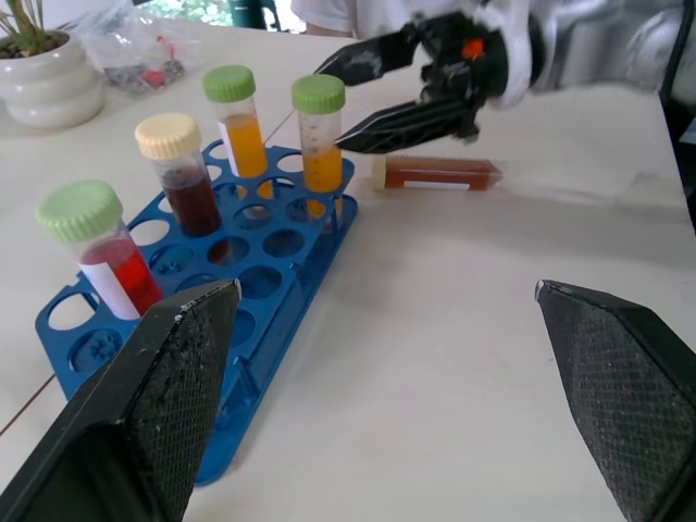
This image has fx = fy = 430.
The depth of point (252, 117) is 30.9 cm.
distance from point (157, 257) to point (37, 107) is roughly 31.9 cm
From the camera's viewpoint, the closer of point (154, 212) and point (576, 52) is point (576, 52).
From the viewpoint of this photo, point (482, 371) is 26.1 cm away.
